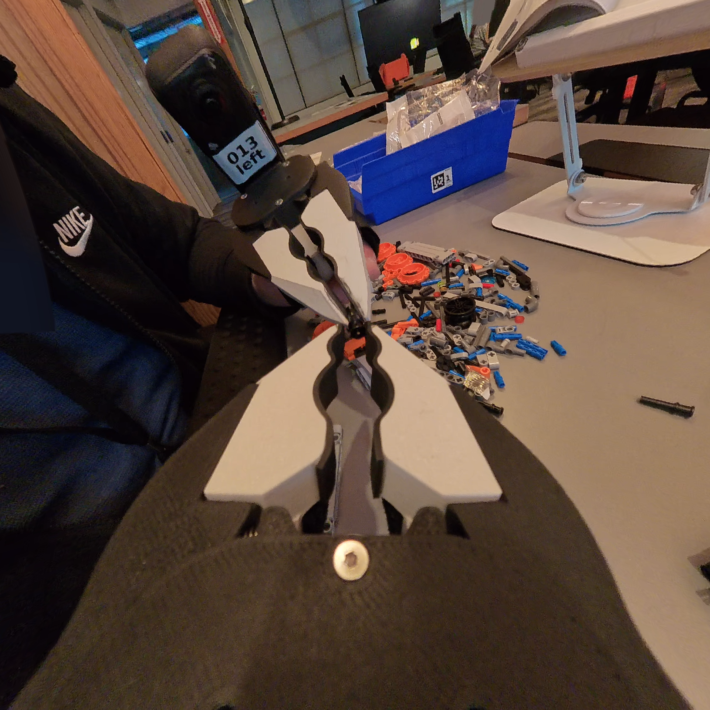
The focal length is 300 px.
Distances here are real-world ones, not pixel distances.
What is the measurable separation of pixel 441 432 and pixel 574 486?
156 mm

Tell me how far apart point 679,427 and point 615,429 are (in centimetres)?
3.2

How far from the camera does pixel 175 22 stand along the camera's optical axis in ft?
13.840

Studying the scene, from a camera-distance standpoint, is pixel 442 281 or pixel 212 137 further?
pixel 442 281

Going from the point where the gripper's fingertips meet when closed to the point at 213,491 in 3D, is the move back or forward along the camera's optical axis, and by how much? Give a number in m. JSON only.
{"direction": "back", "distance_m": 0.089}

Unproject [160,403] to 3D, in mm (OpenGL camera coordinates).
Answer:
(-184, -46, -281)

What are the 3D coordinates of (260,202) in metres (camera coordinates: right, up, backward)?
(-0.068, 0.110, -0.215)

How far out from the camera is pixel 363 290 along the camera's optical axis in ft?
0.528

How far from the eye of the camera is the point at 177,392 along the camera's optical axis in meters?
0.303

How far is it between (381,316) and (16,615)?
34.4 centimetres

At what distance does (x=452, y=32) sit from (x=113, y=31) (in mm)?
4697

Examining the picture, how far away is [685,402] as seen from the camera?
19.0 centimetres

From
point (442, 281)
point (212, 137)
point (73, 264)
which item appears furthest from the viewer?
point (442, 281)

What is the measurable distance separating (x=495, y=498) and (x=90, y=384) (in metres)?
0.292

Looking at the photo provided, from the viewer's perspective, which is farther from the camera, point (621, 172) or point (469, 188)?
point (469, 188)

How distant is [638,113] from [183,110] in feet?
9.003

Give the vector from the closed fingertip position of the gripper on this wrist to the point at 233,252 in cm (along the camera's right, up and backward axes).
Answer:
(-15.9, 11.9, -23.6)

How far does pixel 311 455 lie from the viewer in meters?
0.071

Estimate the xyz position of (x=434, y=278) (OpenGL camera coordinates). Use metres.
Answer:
(0.100, 0.096, -0.375)

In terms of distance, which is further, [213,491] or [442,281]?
[442,281]

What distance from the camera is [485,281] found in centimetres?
33.9

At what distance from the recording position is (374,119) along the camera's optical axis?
1479 millimetres

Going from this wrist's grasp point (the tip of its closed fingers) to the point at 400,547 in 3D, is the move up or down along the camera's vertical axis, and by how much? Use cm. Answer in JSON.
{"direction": "down", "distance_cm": 4.8}

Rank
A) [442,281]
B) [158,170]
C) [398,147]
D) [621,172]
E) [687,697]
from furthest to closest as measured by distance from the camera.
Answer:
[158,170]
[398,147]
[621,172]
[442,281]
[687,697]

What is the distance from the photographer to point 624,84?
1.845m

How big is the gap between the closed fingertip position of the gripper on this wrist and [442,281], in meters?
0.245

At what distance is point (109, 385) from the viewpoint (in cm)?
25.2
